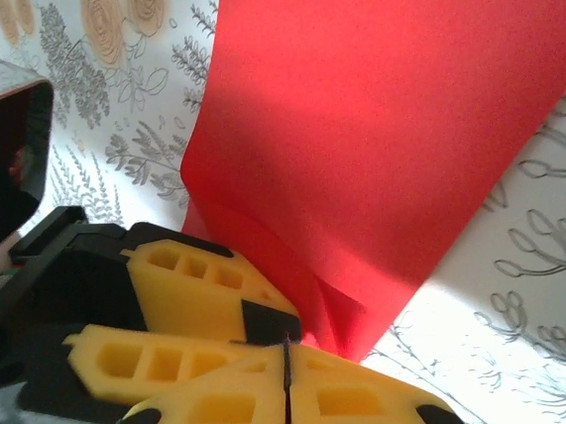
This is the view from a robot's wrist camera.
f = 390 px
Operator: Find the paper. Give the pixel, then the depth in cm. Not visible? Then just say 'NOT_FOUND'.
Robot: x=379, y=108, 9.6 cm
